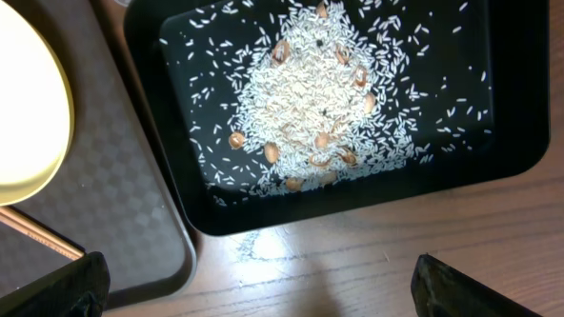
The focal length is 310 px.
Question: what correction lines the end effector up with the shallow black rectangular tray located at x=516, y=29? horizontal and vertical
Answer in centimeters. Answer in a sentence.
Answer: The lateral and vertical move bringing the gripper in line with the shallow black rectangular tray is 18.1 centimetres to the right and 7.1 centimetres up.

Question: how far ahead of the gripper tips is the shallow black rectangular tray along its axis
Answer in centimeters. Answer in a sentence.
Answer: In the pointing direction, the distance still to close between the jaws and the shallow black rectangular tray is 16.5 centimetres.

Question: Report the distance the yellow plate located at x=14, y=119 lies ahead of the fingertips along the gripper's heading. Answer in centimeters. Answer in a sentence.
Answer: The forward offset of the yellow plate from the gripper's fingertips along the gripper's pointing direction is 19.5 centimetres.

Question: What lateral correction lines the TCP up with the yellow plate? Answer in centimeters. Answer in a sentence.
Answer: Compared with the fingertips, the yellow plate sits off to the side by 21.8 centimetres to the left.

